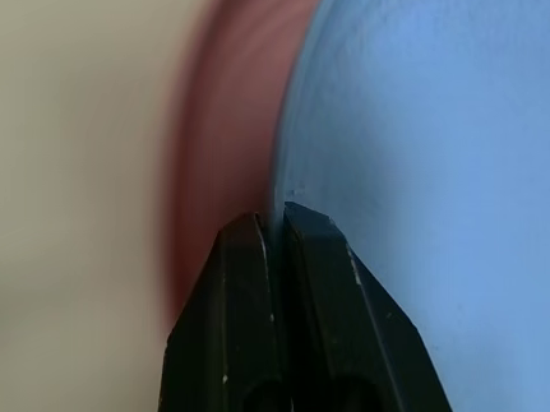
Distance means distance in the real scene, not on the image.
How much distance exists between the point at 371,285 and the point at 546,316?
0.299 feet

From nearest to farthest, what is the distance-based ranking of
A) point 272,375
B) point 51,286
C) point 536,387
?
point 272,375
point 51,286
point 536,387

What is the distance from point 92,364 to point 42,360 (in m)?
0.011

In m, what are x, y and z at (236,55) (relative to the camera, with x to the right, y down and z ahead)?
(-0.010, -0.039, 0.130)

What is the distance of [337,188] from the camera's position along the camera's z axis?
4.56 inches

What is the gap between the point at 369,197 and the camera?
0.120 metres

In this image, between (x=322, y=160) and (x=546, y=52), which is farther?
(x=546, y=52)

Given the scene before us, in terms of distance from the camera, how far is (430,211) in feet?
0.419

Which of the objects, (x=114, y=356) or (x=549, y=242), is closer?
(x=114, y=356)

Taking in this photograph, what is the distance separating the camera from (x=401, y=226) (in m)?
0.123

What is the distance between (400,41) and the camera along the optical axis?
0.419 feet

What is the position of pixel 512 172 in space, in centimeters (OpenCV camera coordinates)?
(6.3, -0.9, 14.3)

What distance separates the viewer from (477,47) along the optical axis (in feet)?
0.464

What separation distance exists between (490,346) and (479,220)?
3.1cm

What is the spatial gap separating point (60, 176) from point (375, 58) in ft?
0.262

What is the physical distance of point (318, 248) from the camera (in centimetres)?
7.6

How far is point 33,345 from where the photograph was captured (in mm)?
104

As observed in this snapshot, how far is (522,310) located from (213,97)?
0.097 m

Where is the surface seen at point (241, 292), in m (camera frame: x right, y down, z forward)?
(-0.005, 0.012, 0.069)

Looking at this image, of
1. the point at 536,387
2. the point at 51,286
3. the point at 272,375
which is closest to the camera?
the point at 272,375

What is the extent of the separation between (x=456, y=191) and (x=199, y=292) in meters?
0.084

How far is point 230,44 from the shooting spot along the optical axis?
131 mm
